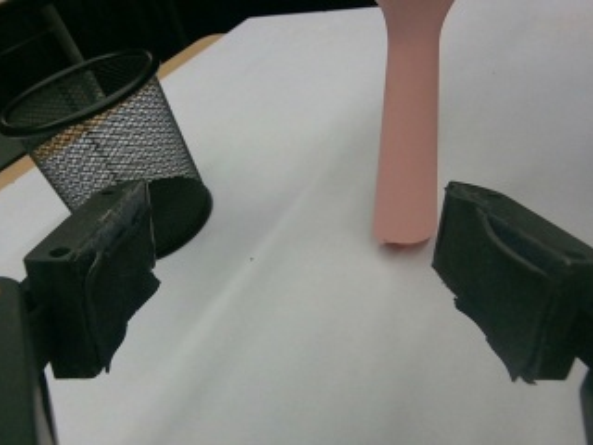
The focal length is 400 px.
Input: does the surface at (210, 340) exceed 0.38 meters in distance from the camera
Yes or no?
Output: no
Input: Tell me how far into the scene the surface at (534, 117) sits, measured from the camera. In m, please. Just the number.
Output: 0.269
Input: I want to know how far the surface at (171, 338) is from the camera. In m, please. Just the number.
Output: 0.196
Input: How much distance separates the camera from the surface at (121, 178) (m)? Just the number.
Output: 0.210
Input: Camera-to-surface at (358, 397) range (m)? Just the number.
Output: 0.159
